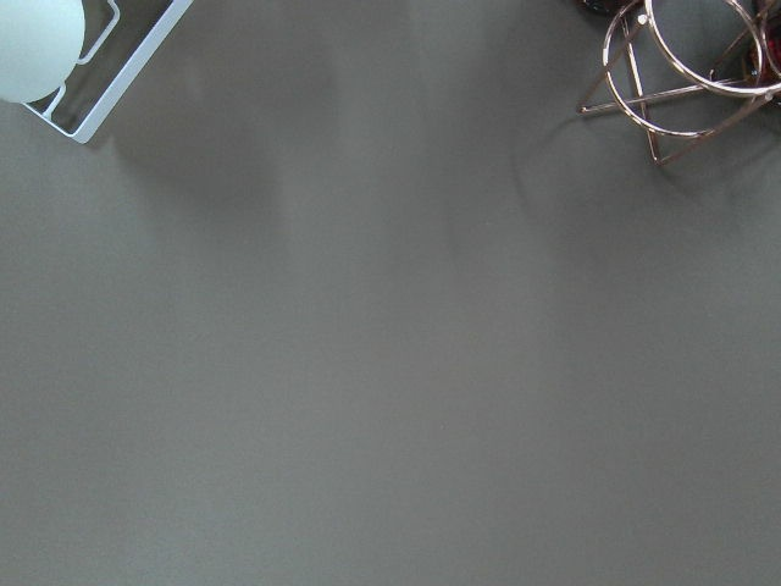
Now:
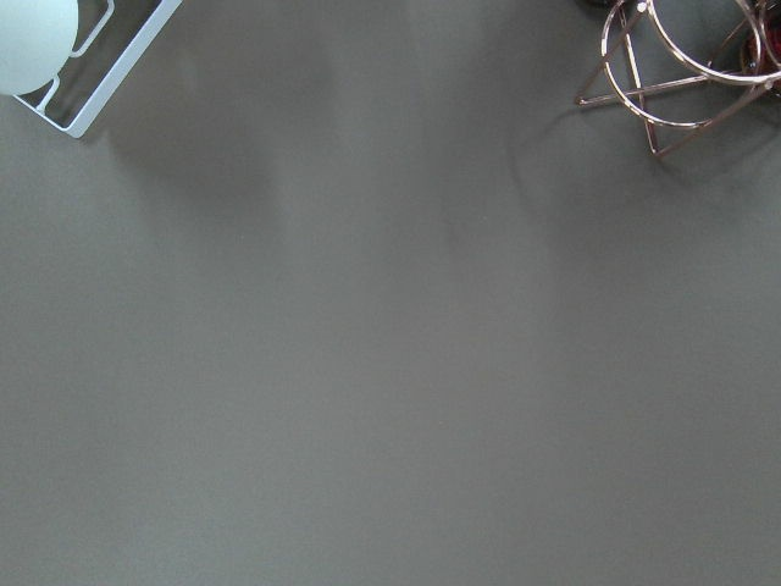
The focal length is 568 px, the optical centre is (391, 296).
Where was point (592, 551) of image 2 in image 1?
[685, 433]
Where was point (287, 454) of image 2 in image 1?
[387, 259]
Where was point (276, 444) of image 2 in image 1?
[377, 246]
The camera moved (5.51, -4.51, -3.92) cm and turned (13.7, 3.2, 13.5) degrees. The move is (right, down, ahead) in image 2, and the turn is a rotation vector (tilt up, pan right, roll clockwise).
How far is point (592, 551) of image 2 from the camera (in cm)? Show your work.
In image 1: (685, 433)
Lens distortion: small
With the camera's turn undone = (685, 433) rotated by (-13.7, -3.2, -13.5) degrees = (707, 505)
Disparity in x = 707 - 592 = 115 px
Pixels from centre = 707 - 391 = 316 px
Depth = (focal length * move right - pixels from centre * move ahead) / disparity = (568 * 5.51 - 316 * (-3.92)) / 115 = (3129.68 - (-1238.72)) / 115 = 4368.4 / 115 = 38.0 cm
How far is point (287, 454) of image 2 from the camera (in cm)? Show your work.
In image 1: (387, 259)
Lens distortion: small
With the camera's turn undone = (387, 259) rotated by (-13.7, -3.2, -13.5) degrees = (363, 401)
Disparity in x = 363 - 287 = 76 px
Pixels from centre = 363 - 391 = -28 px
Depth = (focal length * move right - pixels from centre * move ahead) / disparity = (568 * 5.51 - (-28) * (-3.92)) / 76 = (3129.68 - 109.76) / 76 = 3019.92 / 76 = 39.7 cm
